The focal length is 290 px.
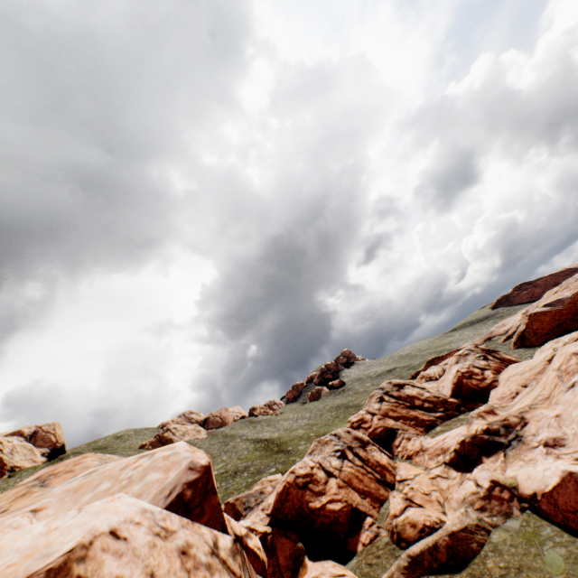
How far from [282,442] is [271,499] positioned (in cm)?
2598

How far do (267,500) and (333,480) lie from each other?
31.8 ft

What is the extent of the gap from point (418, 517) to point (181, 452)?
20466 mm

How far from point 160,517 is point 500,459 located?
1158 inches

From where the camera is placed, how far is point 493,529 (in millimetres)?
19781

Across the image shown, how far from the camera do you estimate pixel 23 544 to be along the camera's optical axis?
6277mm

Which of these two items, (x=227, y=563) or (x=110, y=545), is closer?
(x=110, y=545)

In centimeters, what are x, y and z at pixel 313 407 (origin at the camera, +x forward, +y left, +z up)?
(7981, -686, -3280)

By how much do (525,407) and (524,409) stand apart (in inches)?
10.7

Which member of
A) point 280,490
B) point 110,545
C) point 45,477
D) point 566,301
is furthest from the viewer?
point 566,301

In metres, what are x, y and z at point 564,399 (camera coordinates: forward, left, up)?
(24.30, -23.12, -9.30)

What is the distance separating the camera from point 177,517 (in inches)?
330

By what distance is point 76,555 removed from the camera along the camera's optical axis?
5.58 m

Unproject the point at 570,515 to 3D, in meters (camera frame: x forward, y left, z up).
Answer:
(17.61, -17.14, -13.78)

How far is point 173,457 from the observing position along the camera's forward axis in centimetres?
1322

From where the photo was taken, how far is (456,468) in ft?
90.0

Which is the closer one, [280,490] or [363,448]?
[280,490]

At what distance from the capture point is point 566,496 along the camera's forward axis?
1806 centimetres

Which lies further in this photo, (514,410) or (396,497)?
(514,410)

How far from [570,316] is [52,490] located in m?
70.6

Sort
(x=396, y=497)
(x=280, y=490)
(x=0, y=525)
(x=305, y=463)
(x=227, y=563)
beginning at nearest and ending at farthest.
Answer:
1. (x=227, y=563)
2. (x=0, y=525)
3. (x=396, y=497)
4. (x=280, y=490)
5. (x=305, y=463)

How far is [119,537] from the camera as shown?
6.55 m

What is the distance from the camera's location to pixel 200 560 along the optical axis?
7438 millimetres
